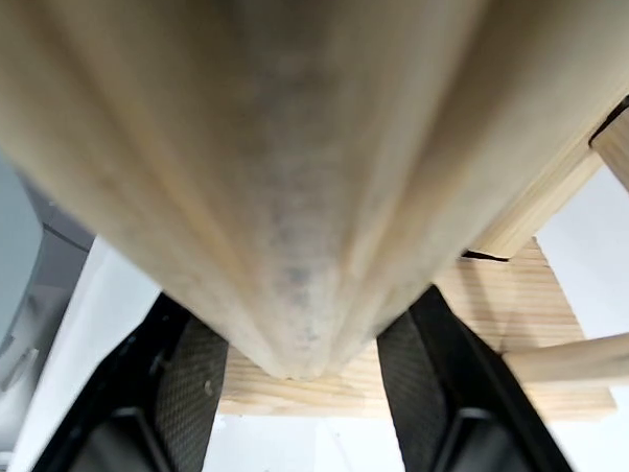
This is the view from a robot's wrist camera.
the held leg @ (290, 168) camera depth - 4.1 cm
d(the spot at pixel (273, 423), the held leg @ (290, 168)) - 17.6 cm
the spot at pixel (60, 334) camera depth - 20.0 cm
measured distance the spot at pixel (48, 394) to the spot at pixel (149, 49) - 23.0 cm
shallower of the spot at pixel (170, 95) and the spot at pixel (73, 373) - the spot at pixel (170, 95)
